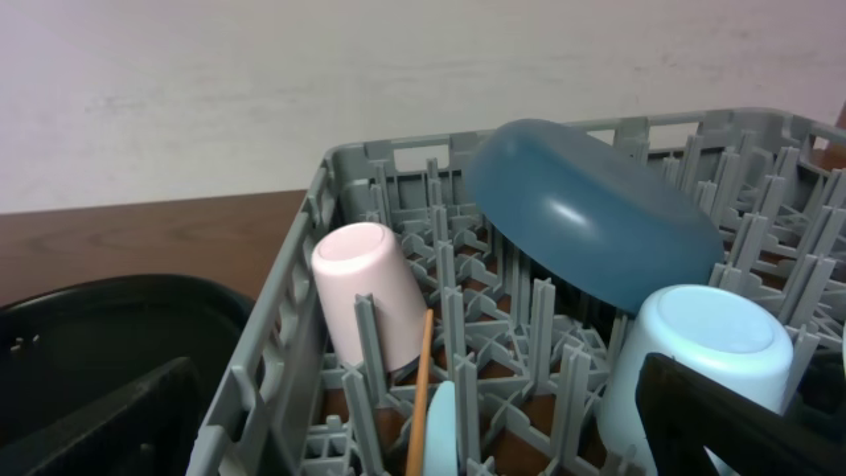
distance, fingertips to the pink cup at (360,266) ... 169 millimetres
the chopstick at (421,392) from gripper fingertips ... 167 millimetres
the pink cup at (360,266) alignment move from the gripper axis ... left 37 millimetres, then down 53 millimetres
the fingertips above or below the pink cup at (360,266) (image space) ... below
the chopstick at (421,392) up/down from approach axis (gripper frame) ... down 117 millimetres
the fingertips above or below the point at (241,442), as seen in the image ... above
